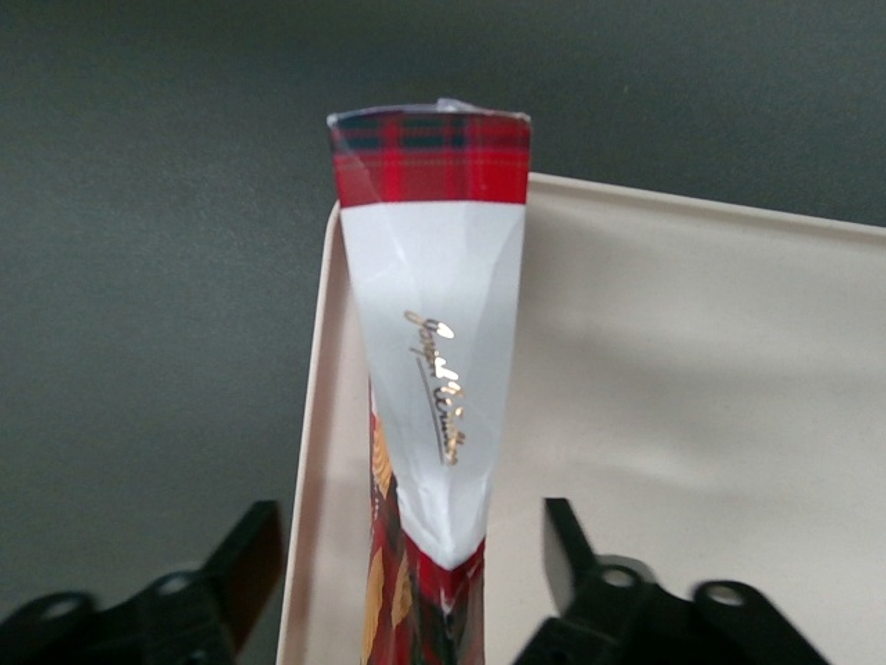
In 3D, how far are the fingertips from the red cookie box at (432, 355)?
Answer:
7.8 centimeters
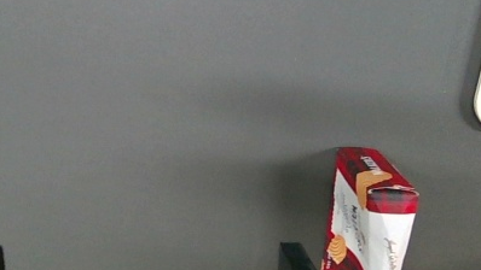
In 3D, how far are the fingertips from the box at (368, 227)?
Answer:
30.3 centimeters
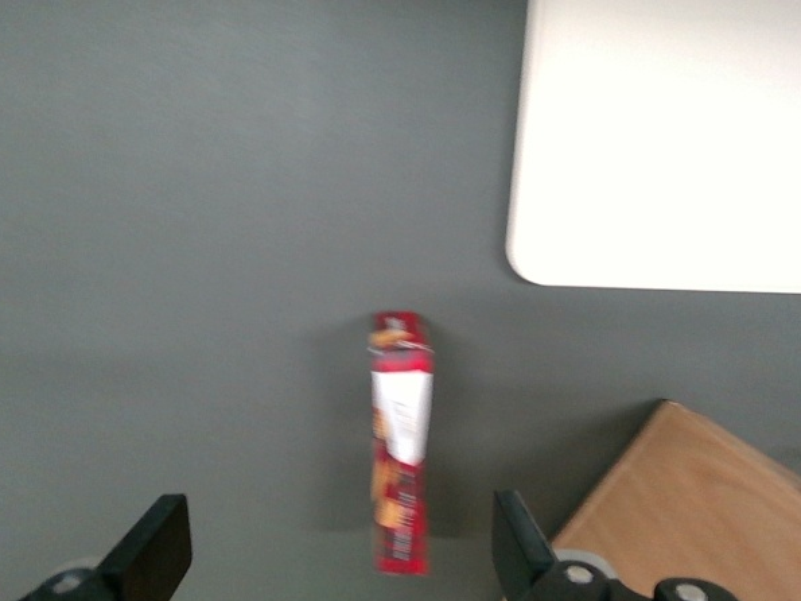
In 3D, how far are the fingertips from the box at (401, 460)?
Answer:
25.4 centimeters
